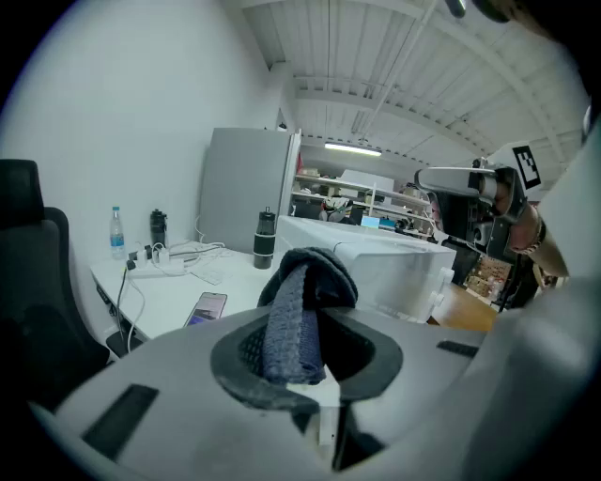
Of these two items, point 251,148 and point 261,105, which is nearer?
point 251,148

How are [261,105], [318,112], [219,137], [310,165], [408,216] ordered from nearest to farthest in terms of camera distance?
[219,137] → [261,105] → [318,112] → [408,216] → [310,165]

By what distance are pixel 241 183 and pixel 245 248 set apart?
1.264 feet

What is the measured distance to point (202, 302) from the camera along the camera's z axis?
13.25 inches

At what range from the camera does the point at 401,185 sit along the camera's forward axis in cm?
336.7

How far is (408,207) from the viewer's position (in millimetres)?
3928

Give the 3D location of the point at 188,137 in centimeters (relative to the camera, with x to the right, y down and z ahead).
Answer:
(-67.3, -58.4, 60.9)

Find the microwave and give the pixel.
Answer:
(376,267)

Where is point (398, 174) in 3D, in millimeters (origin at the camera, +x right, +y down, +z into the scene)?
(2647, -1673, 3249)

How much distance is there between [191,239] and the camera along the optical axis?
2.707 feet

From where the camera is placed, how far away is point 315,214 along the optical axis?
124.95 inches

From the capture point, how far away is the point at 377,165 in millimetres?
3311

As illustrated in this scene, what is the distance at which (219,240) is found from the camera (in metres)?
0.81

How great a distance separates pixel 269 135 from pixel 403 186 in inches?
154.27

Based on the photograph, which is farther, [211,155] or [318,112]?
[318,112]

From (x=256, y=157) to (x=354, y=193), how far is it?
385.7cm

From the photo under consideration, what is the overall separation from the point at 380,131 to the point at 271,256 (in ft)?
10.64

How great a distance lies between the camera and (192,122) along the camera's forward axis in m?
0.59

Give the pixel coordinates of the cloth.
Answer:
[301,302]
